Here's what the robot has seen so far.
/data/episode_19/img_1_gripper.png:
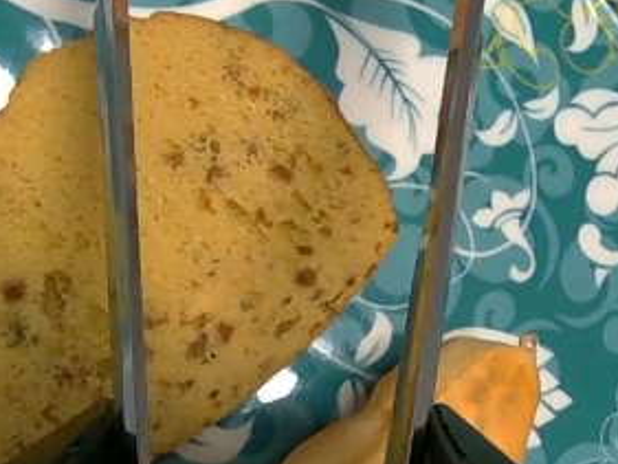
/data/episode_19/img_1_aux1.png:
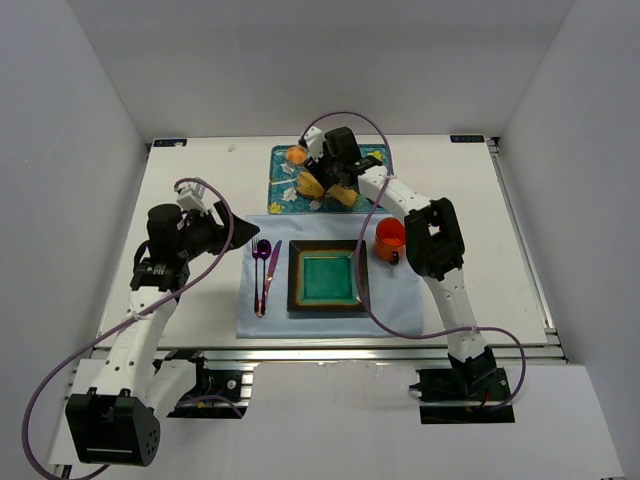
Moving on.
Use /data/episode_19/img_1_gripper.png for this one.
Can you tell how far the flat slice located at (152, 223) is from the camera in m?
Approximately 0.186m.
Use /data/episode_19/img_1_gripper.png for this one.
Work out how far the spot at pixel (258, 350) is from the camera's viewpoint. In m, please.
About 0.191m.
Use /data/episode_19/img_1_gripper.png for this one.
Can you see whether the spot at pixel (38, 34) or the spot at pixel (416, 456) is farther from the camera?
The spot at pixel (38, 34), it's more distant.
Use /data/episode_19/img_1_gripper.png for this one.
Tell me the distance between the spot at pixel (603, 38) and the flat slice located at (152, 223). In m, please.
Roughly 0.146m in a straight line.
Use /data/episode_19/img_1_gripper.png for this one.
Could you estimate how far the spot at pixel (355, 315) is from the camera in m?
Maybe 0.224m.
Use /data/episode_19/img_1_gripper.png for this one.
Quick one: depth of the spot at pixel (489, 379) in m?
Depth: 0.196m.
